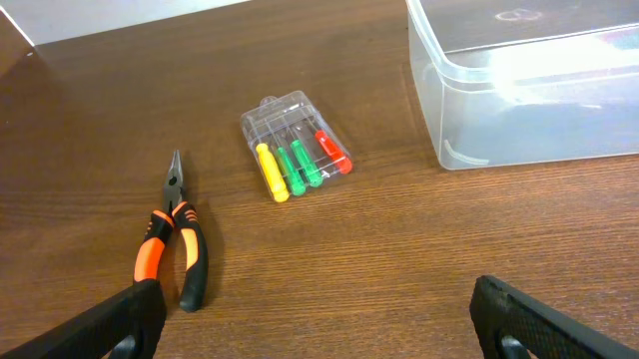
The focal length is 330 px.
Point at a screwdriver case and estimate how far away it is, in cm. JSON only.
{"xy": [303, 156], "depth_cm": 28.3}
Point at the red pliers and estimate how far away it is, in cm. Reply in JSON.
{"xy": [178, 214], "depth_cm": 25.8}
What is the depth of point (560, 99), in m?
0.191
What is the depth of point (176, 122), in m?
0.366
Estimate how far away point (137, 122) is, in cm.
38.1
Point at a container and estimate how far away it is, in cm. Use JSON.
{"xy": [500, 101], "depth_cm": 19.3}
